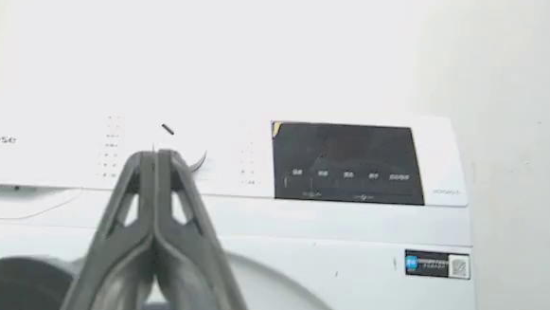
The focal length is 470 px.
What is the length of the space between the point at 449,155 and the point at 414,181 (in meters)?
0.05

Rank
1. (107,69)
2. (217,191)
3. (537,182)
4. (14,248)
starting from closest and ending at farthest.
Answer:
(14,248) < (217,191) < (107,69) < (537,182)

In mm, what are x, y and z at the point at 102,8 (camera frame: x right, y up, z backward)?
(-378, 326, -962)

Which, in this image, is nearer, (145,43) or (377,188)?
(377,188)

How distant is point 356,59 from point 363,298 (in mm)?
696

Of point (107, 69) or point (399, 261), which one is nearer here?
point (399, 261)

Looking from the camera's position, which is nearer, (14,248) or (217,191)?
(14,248)

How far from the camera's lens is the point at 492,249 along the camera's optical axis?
1110 millimetres

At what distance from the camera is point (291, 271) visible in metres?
0.47

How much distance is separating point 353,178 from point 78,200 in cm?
28.4

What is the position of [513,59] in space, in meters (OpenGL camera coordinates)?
(0.523, 0.216, -1.163)

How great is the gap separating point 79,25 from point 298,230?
74.0 cm

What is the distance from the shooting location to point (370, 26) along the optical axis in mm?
1091

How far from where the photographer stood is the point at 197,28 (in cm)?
100.3

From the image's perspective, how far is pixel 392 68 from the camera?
1094 millimetres

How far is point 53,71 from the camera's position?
92.5 cm

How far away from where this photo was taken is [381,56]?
1.09m

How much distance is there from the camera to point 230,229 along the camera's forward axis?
0.47 m

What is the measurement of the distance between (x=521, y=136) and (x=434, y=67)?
0.786 feet

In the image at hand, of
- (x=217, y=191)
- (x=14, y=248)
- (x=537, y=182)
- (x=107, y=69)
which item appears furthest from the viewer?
(x=537, y=182)

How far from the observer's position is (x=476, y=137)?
3.682ft

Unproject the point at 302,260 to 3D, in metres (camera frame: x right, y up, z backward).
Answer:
(0.024, -0.103, -0.473)

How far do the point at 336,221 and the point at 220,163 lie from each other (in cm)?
13.0
